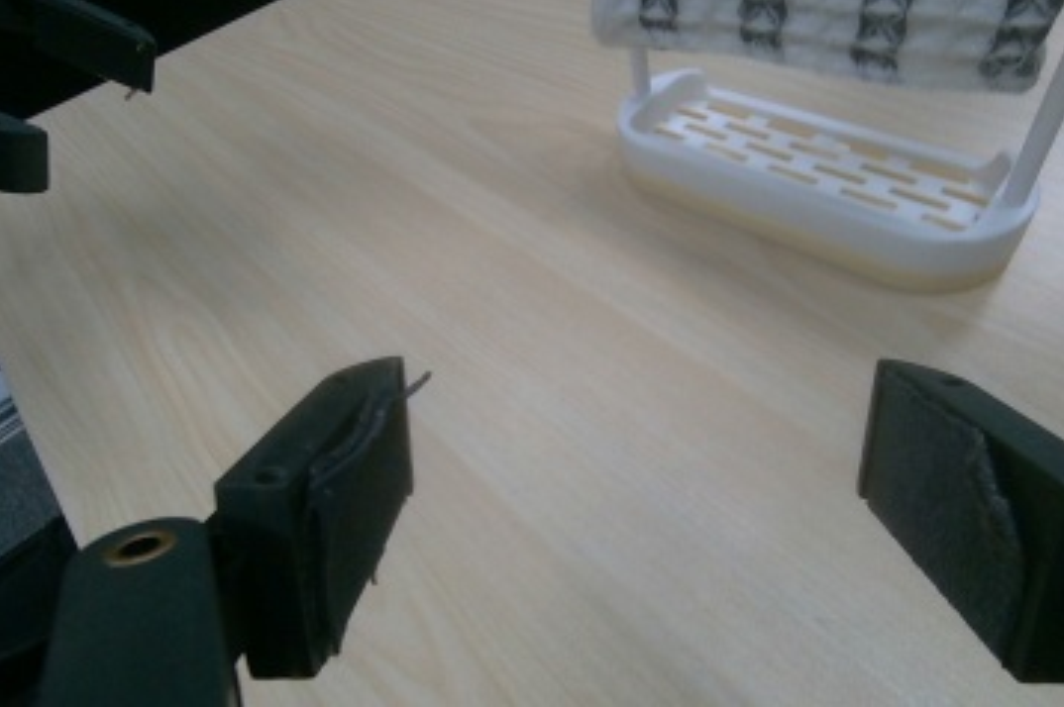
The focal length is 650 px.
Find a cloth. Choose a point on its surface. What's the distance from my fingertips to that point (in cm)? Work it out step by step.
Where the fingertips would meet: pixel (626, 388), depth ≈ 11.2 cm
Cloth: pixel (907, 40), depth ≈ 18.3 cm
Forward = object depth - fingertip depth = 18.3 - 11.2 = 7.1 cm
Right of the fingertips ≈ 8.6 cm
Down from the fingertips ≈ -9.5 cm
Straight-line distance = sqrt(forward^2 + right^2 + down^2) = sqrt(7.1^2 + 8.6^2 + (-9.5)^2) = 14.6 cm
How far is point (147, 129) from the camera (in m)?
0.40
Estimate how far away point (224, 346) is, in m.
0.27
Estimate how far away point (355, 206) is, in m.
0.32
